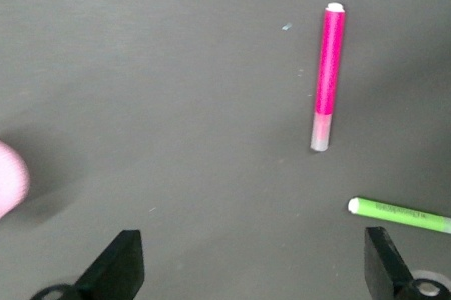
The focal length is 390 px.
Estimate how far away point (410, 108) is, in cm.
36.5
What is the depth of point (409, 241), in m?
0.40
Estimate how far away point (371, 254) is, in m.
0.14
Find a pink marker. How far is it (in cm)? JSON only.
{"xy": [333, 19], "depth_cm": 33.4}
